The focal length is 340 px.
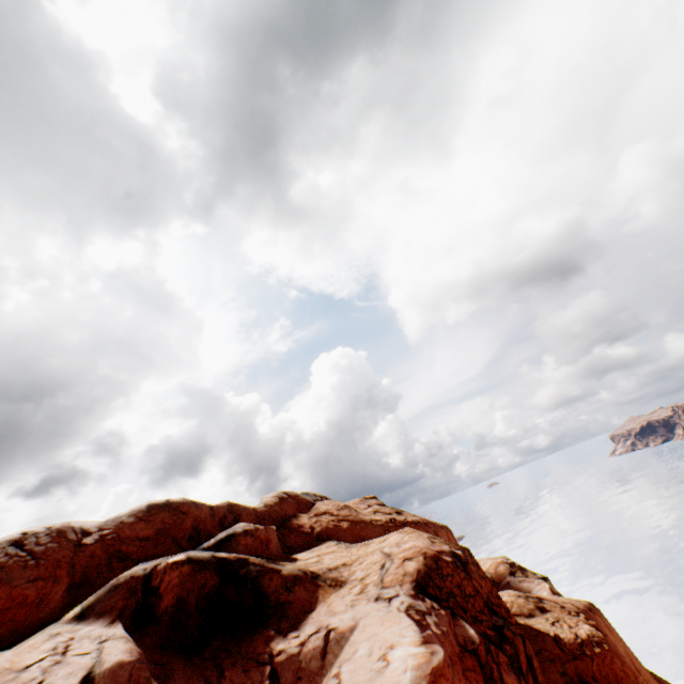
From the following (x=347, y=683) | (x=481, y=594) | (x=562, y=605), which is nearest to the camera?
(x=347, y=683)

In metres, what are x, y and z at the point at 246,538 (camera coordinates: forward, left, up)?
(21.95, 6.14, -12.59)

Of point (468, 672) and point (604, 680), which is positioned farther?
point (604, 680)

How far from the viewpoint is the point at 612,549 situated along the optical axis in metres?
75.9

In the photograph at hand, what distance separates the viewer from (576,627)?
2136 centimetres

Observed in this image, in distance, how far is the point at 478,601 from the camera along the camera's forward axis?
17.1 m

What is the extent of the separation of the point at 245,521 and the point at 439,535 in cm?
2339

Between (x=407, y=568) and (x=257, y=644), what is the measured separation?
26.7 ft

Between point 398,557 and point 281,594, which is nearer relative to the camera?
point 281,594

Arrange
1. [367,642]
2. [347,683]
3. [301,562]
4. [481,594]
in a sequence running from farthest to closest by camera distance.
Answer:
1. [301,562]
2. [481,594]
3. [367,642]
4. [347,683]

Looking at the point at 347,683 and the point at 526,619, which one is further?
the point at 526,619

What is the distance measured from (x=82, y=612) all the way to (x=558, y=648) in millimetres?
25191

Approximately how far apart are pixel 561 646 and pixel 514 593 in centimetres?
618

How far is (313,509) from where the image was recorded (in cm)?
3359

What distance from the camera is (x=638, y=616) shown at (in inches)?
1955

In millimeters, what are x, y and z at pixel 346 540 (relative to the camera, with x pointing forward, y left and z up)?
(29688, -417, -17209)

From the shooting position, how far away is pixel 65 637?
13.9 meters

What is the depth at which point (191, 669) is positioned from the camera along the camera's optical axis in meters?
13.4

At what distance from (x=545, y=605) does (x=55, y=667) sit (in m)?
28.9

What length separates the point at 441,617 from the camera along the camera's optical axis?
49.3 feet

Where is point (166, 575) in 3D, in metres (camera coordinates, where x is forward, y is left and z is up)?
(16.28, 8.37, -11.12)

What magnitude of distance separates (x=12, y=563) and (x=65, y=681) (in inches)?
403

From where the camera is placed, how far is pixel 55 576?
59.4ft
